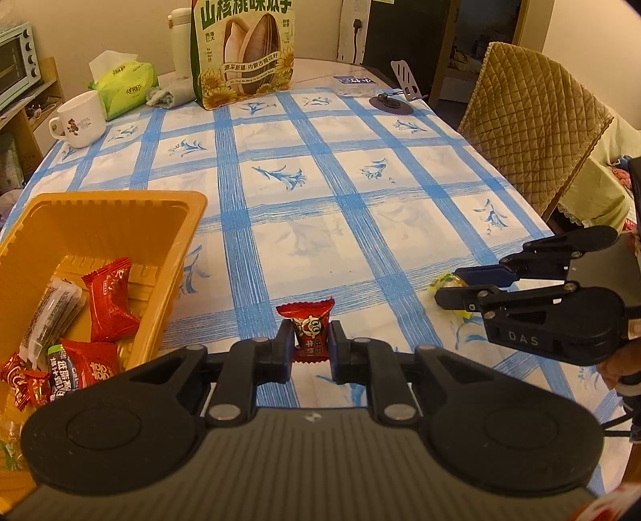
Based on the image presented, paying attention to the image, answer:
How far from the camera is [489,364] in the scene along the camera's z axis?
20.2cm

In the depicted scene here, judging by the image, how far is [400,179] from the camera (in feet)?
1.149

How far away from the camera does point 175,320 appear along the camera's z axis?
0.212m

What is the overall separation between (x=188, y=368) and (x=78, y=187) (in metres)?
0.389

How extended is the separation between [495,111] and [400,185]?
2.157ft

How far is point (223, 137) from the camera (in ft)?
1.279

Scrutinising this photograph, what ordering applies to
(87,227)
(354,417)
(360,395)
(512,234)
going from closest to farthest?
(354,417), (360,395), (87,227), (512,234)

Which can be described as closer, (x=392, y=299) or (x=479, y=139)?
(x=392, y=299)

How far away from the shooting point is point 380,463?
4.5 cm

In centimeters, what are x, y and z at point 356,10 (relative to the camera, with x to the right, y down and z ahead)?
(15.0, -83.5, 76.8)

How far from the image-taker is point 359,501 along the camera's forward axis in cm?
3.6

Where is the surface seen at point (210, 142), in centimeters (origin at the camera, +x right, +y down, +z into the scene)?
(-14.3, -15.5, 38.2)

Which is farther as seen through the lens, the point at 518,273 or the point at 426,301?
the point at 426,301

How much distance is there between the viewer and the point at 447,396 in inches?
2.46

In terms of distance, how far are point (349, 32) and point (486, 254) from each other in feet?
3.252

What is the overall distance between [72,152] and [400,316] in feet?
1.858

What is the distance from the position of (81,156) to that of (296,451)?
53.5 centimetres

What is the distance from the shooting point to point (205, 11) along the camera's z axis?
315mm

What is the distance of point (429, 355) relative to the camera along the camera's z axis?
86 mm

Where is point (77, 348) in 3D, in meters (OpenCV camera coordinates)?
(-0.163, 0.066, 0.151)

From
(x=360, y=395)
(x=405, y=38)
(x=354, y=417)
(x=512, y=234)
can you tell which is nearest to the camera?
(x=354, y=417)

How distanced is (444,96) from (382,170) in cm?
303.5
